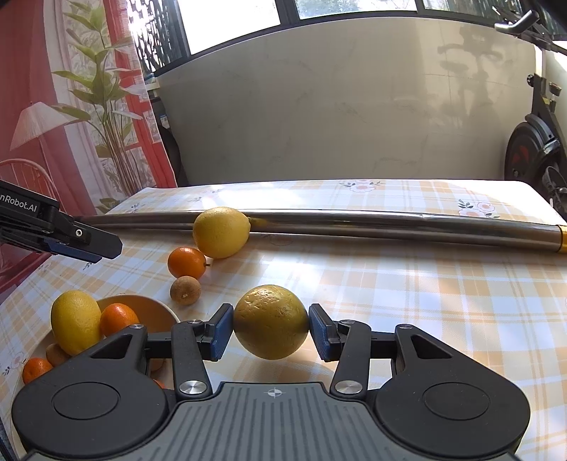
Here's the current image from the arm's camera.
What's the distance to the dull yellow citrus at 270,322 from the camera position?

Approx. 0.126 m

Distance of the table at 425,291 from the lens?

Approx. 0.189 m

Estimate the distance that separates the point at 297,283 and the dull yellow citrus at 270,322.

Approx. 0.111 m

Camera-to-fruit bowl at 149,312 range?

Approx. 0.208 m

